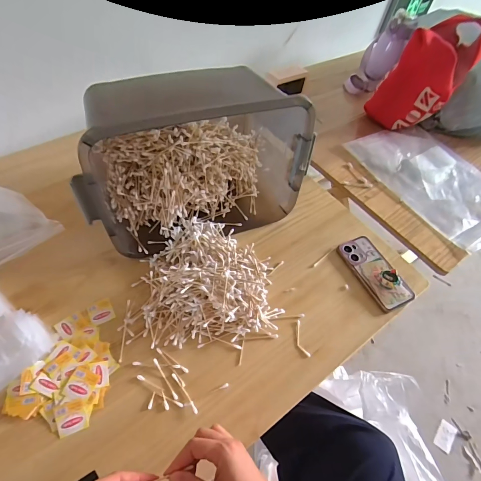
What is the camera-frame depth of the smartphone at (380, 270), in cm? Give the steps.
Edges: (350, 240), (402, 306)
Actual span parallel to the image plane ≈ 16.8 cm
Span in pixels = √((402 - 350)² + (306 - 240)²) = 84 px
Focal length ≈ 310 px
Distance from the camera = focal length · actual span / span in pixels = 310 · 16.8 / 84 = 62.0 cm
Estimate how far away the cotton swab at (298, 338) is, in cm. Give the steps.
Edges: (296, 321), (307, 357)
Actual span parallel to the image plane ≈ 6.7 cm
Span in pixels = √((307 - 296)² + (357 - 321)²) = 38 px
Distance from the camera = focal length · actual span / span in pixels = 310 · 6.7 / 38 = 54.7 cm
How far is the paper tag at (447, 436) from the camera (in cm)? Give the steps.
Edges: (451, 423), (441, 450)
Actual span parallel to the image plane ≈ 9.3 cm
Span in pixels = √((451 - 441)² + (450 - 423)²) = 29 px
Distance from the camera = focal length · actual span / span in pixels = 310 · 9.3 / 29 = 99.4 cm
